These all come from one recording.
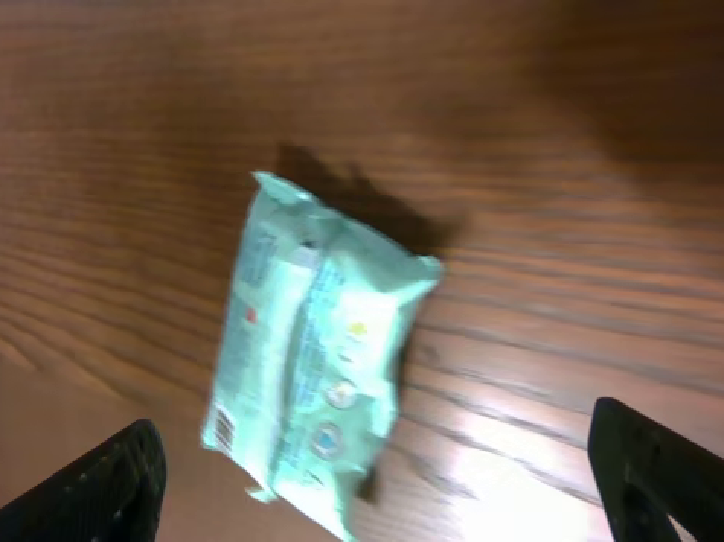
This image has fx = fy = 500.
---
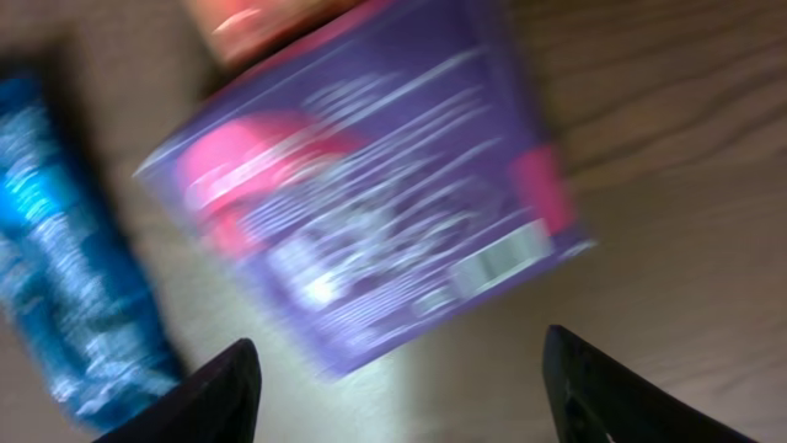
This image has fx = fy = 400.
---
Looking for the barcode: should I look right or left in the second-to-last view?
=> left
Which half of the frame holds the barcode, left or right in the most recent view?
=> right
